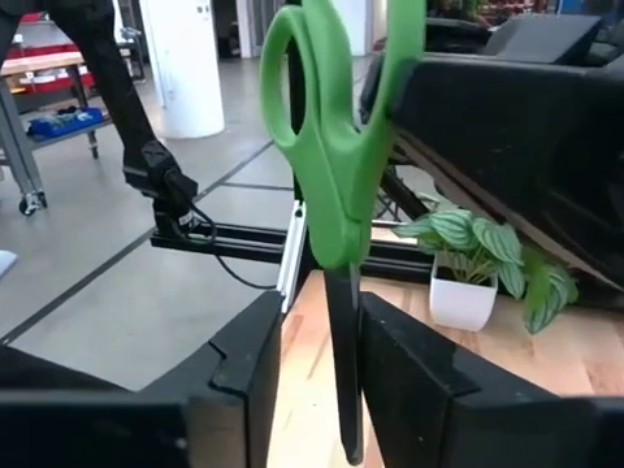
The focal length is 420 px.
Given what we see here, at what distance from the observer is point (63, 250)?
2594 millimetres

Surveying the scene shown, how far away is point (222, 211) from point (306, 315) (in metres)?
2.569

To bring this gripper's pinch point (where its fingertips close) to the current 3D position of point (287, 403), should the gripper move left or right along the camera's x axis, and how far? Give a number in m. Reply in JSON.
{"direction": "left", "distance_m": 0.026}

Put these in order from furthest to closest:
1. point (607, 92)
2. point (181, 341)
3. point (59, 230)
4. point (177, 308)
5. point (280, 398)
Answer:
point (59, 230) → point (177, 308) → point (181, 341) → point (280, 398) → point (607, 92)

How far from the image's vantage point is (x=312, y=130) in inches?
3.91

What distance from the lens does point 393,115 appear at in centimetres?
8.1

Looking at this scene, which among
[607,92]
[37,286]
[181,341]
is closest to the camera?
[607,92]

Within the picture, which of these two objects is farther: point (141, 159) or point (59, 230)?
point (59, 230)

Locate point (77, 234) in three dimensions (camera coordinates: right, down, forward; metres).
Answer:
(-1.622, 0.004, 2.796)

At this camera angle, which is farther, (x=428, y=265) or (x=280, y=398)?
(x=428, y=265)

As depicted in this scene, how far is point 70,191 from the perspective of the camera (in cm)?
350.8

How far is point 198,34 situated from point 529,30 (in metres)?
4.583

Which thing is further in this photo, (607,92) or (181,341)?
(181,341)

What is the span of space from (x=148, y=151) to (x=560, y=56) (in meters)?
0.603

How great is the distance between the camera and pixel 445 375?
0.213 feet

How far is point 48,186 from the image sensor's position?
365.4cm

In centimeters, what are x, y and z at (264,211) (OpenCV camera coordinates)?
(-34.1, -16.1, 298.7)

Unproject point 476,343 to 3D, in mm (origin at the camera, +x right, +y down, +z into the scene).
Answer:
(182, 122, 485)

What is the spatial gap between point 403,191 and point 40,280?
2433 millimetres

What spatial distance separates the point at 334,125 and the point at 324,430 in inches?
13.94

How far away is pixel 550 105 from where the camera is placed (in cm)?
8.4

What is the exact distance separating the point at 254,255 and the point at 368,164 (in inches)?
22.90

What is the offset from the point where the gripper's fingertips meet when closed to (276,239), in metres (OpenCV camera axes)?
(-0.060, -0.009, 0.569)

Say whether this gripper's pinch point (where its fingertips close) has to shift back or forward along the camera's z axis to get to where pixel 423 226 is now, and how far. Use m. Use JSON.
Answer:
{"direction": "forward", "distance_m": 0.368}

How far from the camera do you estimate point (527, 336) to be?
1.623ft

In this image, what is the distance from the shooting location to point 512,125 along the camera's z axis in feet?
0.275

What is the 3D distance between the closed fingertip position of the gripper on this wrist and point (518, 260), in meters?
0.365
